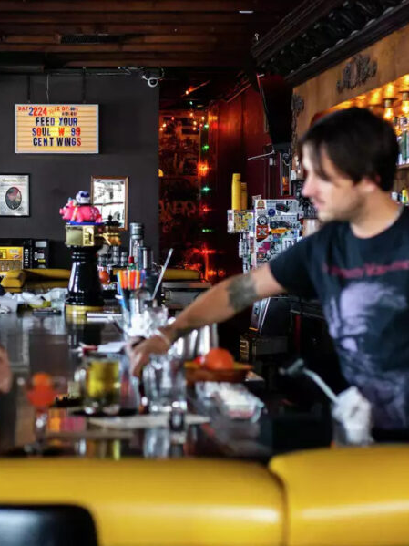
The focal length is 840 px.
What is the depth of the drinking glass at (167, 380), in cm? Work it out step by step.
Endpoints: (164, 354), (164, 413)
Actual size ≈ 14.3 cm
Size in pixels = 413 - 354 = 59 px
Distance = focal length · actual size / size in pixels = 840 · 14.3 / 59 = 203.6 cm
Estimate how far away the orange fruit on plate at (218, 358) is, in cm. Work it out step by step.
Endpoints: (202, 360), (234, 360)
Actual size ≈ 9.2 cm
Size in pixels = 234 - 202 = 32 px
Distance = focal length · actual size / size in pixels = 840 · 9.2 / 32 = 241.5 cm
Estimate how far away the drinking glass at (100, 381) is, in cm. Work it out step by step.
Endpoints: (100, 355), (100, 414)
Actual size ≈ 14.6 cm
Size in pixels = 414 - 355 = 59 px
Distance = focal length · actual size / size in pixels = 840 · 14.6 / 59 = 207.9 cm
